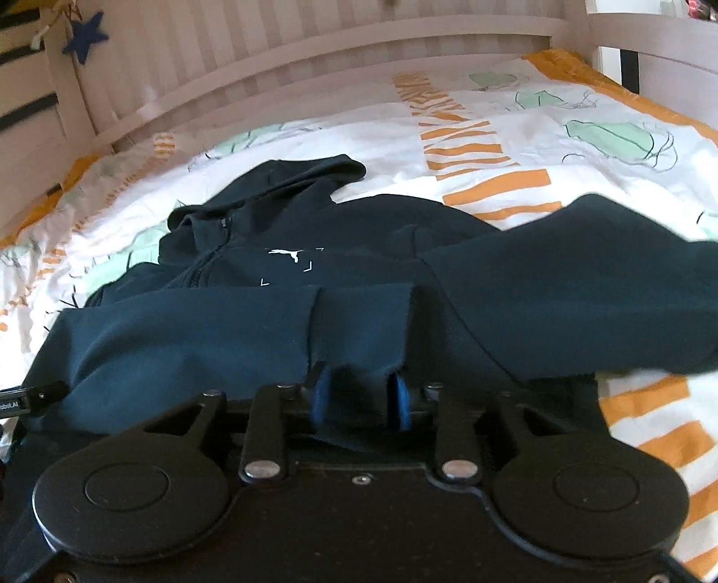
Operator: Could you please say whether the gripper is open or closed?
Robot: The gripper is partly open, with a gap between its fingers.
Operator: What's the z-distance of the dark navy zip-up hooded sweatshirt seen at (287, 314) from the camera? Answer in centimetres. Round it.
Robot: 15 centimeters
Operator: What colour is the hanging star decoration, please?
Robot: Blue
Operator: Camera distance of the spot at pixel (243, 335)? Answer in centimetres. Round it.
Robot: 16 centimeters
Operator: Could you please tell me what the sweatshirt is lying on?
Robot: On the bed
